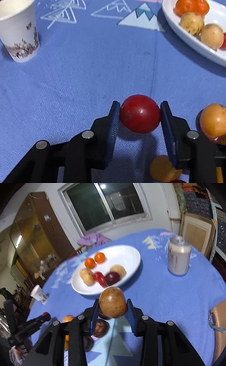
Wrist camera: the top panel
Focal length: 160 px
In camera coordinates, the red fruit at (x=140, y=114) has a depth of eleven centimetres.
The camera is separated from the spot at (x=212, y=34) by nineteen centimetres.
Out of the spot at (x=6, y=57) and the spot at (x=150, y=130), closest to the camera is the spot at (x=150, y=130).
